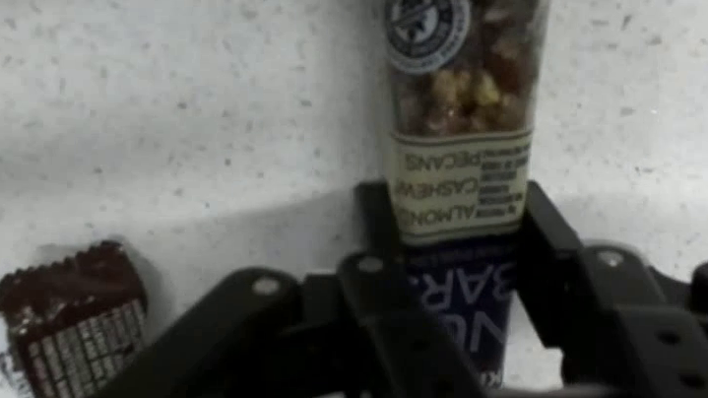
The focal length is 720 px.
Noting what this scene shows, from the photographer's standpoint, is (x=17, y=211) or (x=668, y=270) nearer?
(x=17, y=211)

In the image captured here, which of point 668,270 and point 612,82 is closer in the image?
point 612,82

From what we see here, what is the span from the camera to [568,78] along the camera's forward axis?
6.28 inches

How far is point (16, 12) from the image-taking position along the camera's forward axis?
144mm

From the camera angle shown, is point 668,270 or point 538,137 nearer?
point 538,137

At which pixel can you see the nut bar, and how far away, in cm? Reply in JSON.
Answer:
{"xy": [470, 52], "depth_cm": 13.2}

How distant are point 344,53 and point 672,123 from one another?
77 mm

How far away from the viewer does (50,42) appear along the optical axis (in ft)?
0.48

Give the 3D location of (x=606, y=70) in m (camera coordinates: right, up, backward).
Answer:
(0.055, 0.028, -0.159)

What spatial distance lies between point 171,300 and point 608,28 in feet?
0.40

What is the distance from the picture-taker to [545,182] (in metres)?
0.17

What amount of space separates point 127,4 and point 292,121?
0.04m

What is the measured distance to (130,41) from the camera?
149 mm

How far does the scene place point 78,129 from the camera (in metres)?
0.16

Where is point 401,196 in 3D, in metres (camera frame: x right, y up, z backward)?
(0.010, 0.001, -0.148)

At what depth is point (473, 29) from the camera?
0.13m

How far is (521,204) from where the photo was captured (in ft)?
0.49

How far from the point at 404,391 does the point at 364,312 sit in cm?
2.5
